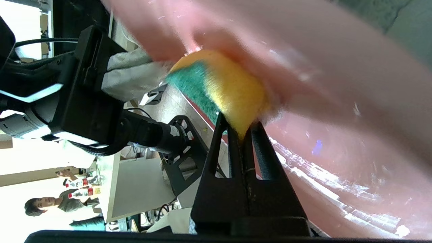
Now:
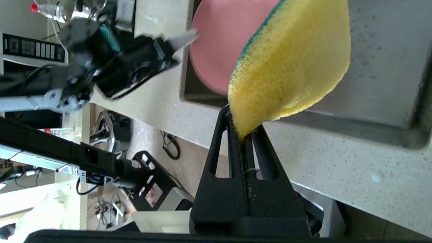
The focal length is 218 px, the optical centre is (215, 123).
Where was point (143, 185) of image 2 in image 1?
[179, 154]
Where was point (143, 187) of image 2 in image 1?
[178, 156]
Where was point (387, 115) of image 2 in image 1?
out of view
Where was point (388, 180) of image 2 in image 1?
out of view
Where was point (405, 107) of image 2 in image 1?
out of view
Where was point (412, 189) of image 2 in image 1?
out of view
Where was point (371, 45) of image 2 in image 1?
out of view
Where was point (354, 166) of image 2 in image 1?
out of view
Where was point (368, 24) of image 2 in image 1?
out of view
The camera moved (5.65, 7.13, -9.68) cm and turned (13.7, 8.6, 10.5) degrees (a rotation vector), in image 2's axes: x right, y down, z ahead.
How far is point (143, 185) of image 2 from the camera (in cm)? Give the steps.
In image 1: (179, 154)
Lens distortion: small
Corrected for the turn = (179, 154) rotated by (-13.7, -8.6, -10.5) degrees = (153, 222)
Shift in y = 222 − 185 = 37 px
Pixels from centre = 222 − 123 = 99 px
Depth = (focal length × move down − pixels from centre × move ahead) ÷ shift = (218 × 7.13 − 99 × (-9.68)) ÷ 37 = (1554.34 − (-958.32)) ÷ 37 = 2512.66 ÷ 37 = 67.9 cm
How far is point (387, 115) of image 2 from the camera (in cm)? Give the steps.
In image 1: out of view, so can't triangulate
Depth by eye ≈ 45.8 cm
